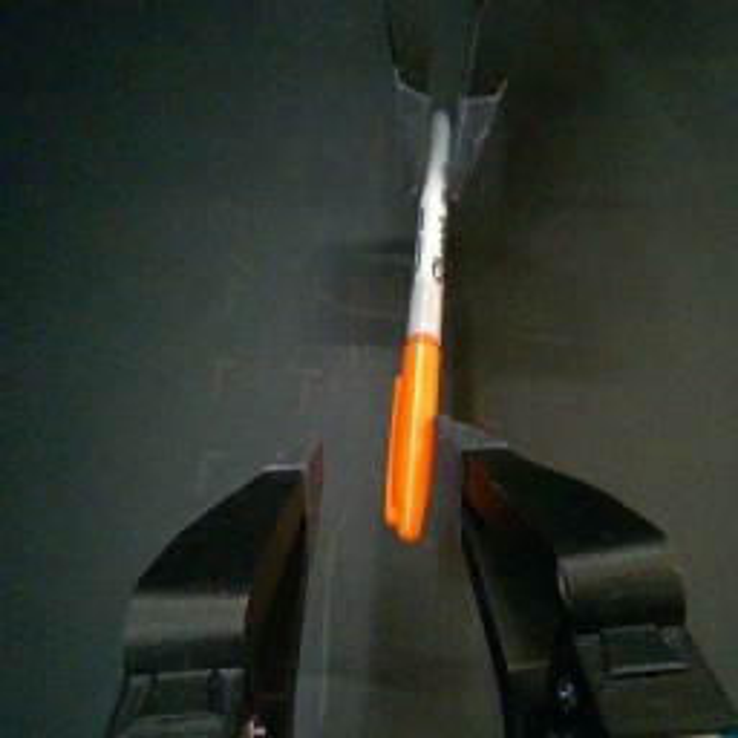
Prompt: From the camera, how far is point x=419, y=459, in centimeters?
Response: Somewhere near 15.2 centimeters.

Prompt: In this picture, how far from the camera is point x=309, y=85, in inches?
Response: Estimated at 13.2 inches.

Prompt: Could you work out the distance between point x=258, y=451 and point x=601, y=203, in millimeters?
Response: roughly 246 millimeters

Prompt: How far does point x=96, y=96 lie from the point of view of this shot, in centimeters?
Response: Estimated at 33.8 centimeters.

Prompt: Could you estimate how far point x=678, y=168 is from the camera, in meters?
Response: The camera is 0.301 meters from point x=678, y=168.

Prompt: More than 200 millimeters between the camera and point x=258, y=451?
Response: Yes

